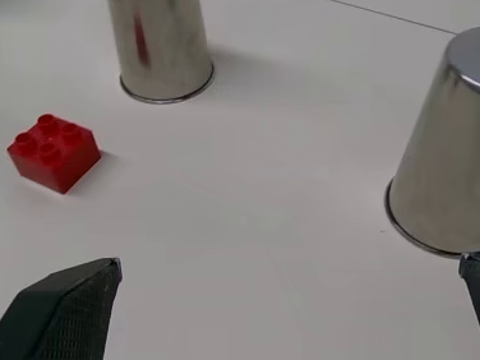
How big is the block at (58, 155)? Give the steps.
Real span ≈ 3.4 cm
Endpoints: (30, 127), (79, 176)
Span in pixels = √((79 − 30)² + (176 − 127)²) = 69 px
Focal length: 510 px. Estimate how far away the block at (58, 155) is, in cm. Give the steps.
Distance from the camera = focal length × real span / span in pixels = 510 × 3.4 / 69 = 25.1 cm
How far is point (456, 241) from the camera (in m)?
0.216
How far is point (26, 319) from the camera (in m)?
0.070
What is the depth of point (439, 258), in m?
0.222
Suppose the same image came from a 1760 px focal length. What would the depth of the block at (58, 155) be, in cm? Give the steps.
Distance from the camera = focal length × real span / span in pixels = 1760 × 3.4 / 69 = 86.7 cm
